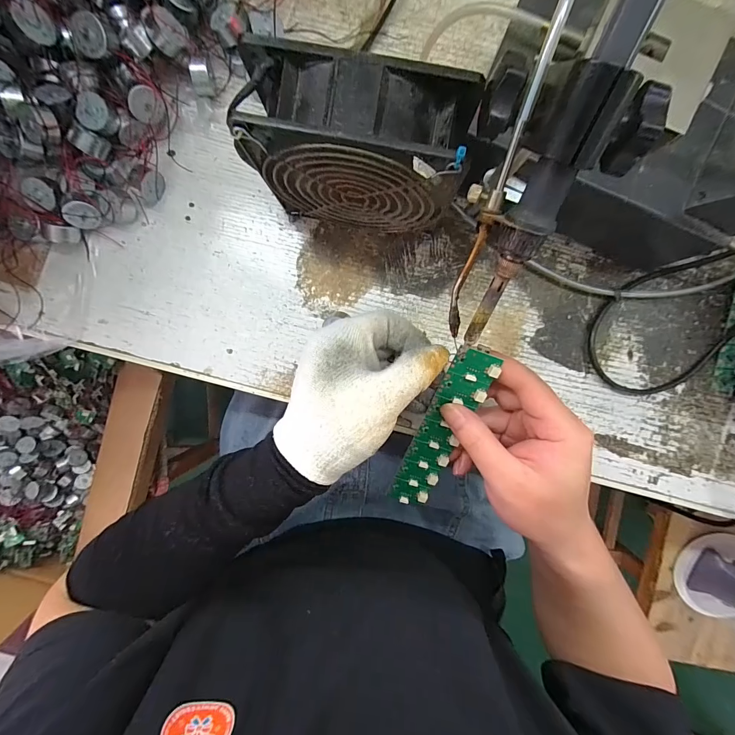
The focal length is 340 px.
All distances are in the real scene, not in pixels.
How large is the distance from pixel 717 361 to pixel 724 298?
5.1cm

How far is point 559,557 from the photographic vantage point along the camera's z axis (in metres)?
0.23

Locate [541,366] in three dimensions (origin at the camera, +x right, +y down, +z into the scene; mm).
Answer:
(146, -1, 285)

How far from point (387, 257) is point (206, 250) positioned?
15.1 centimetres

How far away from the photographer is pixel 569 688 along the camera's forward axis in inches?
10.68

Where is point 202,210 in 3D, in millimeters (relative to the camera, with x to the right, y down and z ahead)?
(-137, -130, 282)

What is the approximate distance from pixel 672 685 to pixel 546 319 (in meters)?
0.32

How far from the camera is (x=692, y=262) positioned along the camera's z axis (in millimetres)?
279

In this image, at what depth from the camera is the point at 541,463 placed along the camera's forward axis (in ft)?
0.69

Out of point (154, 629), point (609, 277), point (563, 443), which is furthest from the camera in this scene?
point (609, 277)

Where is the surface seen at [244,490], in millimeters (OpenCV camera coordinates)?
(-79, 79, 219)

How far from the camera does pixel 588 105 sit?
0.13m

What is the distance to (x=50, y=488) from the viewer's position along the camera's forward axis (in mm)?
489

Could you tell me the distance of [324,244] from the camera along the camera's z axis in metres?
0.28

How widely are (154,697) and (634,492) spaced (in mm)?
375

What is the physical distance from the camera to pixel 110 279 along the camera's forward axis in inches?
11.10

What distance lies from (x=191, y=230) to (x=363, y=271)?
146mm

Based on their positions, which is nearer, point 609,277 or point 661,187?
point 661,187

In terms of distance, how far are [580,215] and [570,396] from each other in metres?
0.15

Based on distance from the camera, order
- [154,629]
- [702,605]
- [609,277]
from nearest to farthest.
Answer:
1. [154,629]
2. [609,277]
3. [702,605]

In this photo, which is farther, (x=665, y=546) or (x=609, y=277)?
(x=665, y=546)

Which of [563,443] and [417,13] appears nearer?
[563,443]

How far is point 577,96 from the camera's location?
0.13 metres
